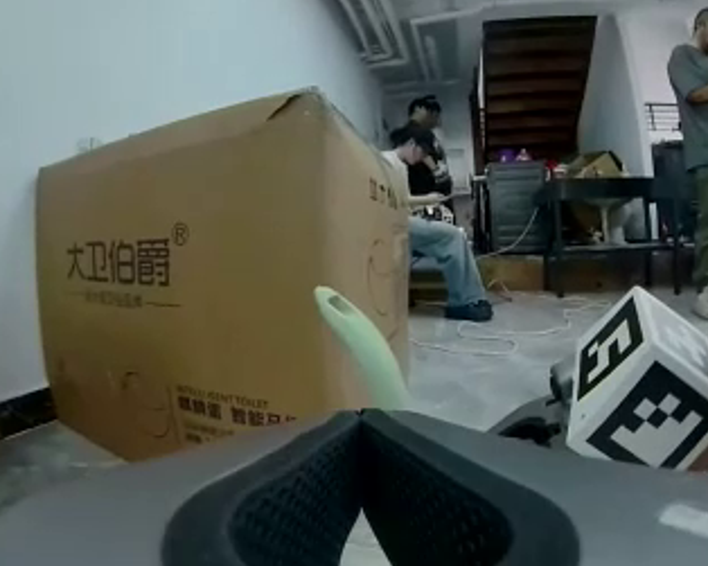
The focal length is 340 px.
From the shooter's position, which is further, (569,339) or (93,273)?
(569,339)

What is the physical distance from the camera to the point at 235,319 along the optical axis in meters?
0.470

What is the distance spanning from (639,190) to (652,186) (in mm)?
134

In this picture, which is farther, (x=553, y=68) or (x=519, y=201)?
(x=553, y=68)

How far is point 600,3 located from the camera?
80.93 inches

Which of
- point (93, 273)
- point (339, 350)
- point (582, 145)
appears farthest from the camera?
point (582, 145)

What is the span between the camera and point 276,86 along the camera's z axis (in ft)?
5.502

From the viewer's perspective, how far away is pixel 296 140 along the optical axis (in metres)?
0.414

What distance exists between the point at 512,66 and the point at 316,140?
388.2 cm

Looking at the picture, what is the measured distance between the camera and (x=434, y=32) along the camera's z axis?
9.302 ft

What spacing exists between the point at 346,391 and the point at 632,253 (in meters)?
2.809

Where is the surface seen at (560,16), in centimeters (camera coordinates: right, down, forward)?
(205.7, -259.6, 245.2)

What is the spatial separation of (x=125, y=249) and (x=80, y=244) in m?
0.162

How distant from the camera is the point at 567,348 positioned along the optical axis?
120.4 cm

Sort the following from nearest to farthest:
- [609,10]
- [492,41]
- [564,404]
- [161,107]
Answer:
[564,404]
[161,107]
[609,10]
[492,41]

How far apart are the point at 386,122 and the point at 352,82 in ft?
4.359

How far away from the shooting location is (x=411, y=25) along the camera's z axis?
2.685 metres

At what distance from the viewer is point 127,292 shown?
532mm

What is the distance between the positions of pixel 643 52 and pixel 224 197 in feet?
13.027

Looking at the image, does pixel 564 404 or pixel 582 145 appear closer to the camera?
pixel 564 404

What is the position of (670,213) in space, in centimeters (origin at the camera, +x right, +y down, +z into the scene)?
(254.8, -49.7, 209.8)

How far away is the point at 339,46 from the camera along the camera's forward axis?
2515mm

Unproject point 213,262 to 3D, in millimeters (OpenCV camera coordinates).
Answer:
(-201, -26, 468)
